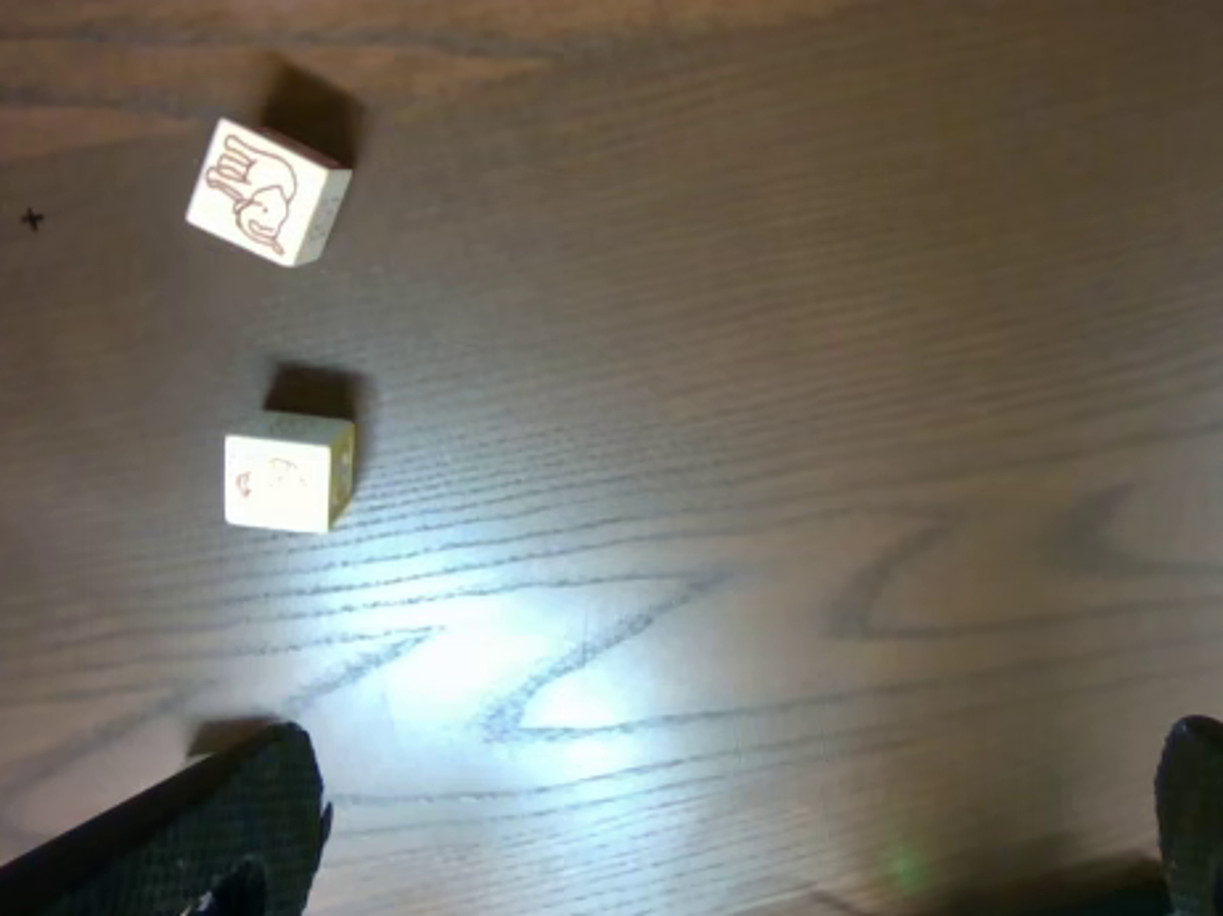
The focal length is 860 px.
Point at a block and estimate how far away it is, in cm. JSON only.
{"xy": [271, 186], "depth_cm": 23.6}
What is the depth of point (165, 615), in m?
0.300
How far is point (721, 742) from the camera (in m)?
0.349
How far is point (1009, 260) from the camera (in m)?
0.301
